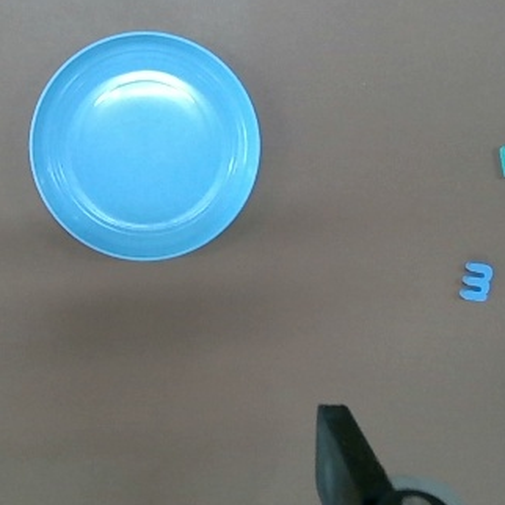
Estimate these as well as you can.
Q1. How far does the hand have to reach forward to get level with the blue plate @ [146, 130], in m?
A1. Around 0.383 meters to go.

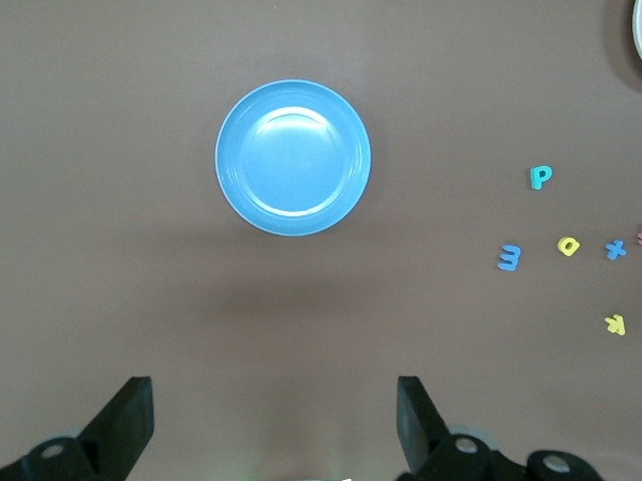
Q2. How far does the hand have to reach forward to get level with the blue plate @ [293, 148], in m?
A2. Around 0.392 meters to go.

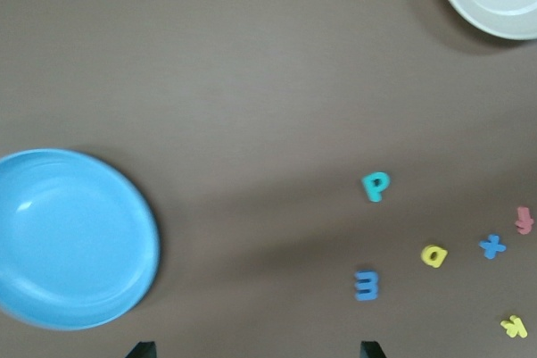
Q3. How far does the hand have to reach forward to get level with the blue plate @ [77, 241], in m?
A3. Around 0.216 meters to go.

